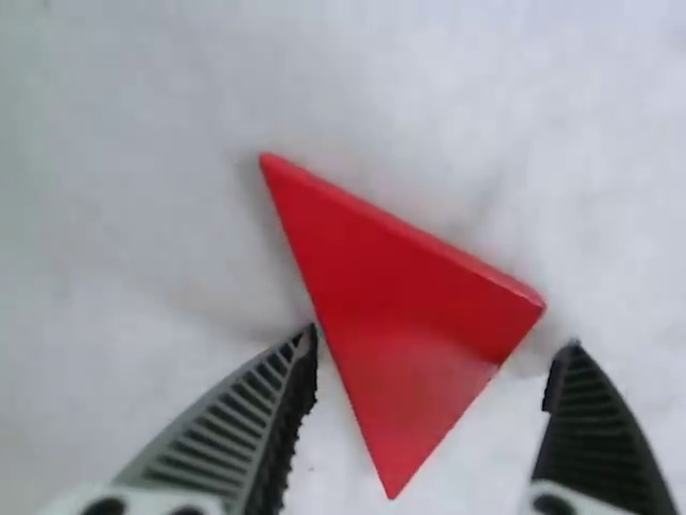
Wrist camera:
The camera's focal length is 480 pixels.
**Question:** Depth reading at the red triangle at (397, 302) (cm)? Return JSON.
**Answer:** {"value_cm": 11.0}

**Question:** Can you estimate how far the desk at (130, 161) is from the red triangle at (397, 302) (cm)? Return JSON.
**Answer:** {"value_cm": 6.5}

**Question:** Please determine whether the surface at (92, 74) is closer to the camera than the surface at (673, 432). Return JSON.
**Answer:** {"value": true}

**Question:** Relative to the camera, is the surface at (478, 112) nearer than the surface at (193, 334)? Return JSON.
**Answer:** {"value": true}

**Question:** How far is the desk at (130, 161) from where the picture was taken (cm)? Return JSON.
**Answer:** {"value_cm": 10.0}

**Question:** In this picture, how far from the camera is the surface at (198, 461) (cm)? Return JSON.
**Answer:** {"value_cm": 8.3}

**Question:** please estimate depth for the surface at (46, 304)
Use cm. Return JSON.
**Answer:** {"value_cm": 11.6}

